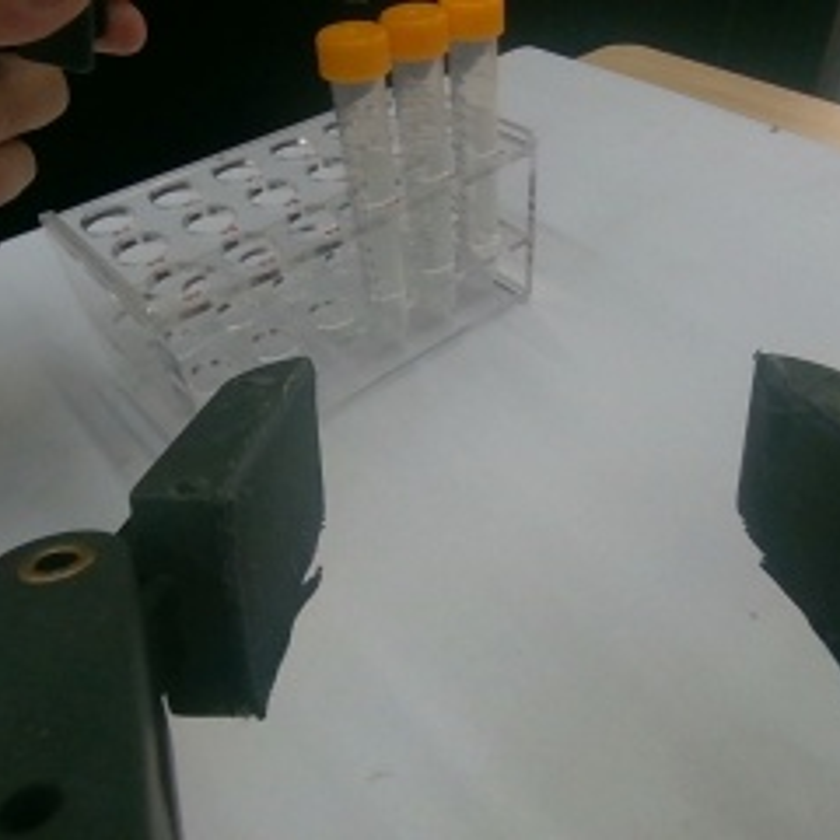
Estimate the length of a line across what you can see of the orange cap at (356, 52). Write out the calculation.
Physical span ≈ 1.9 cm
Edges: (320, 52), (386, 52)
Apparent span = 386 - 320 = 66 px
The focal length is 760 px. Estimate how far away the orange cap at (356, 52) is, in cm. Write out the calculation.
Depth = focal length × physical span / apparent span = 760 × 1.9 / 66 = 21.9 cm
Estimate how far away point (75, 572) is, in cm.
6.7
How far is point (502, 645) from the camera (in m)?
0.21
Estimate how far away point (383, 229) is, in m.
0.26
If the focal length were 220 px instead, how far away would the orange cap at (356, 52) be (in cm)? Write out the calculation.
Depth = focal length × physical span / apparent span = 220 × 1.9 / 66 = 6.3 cm
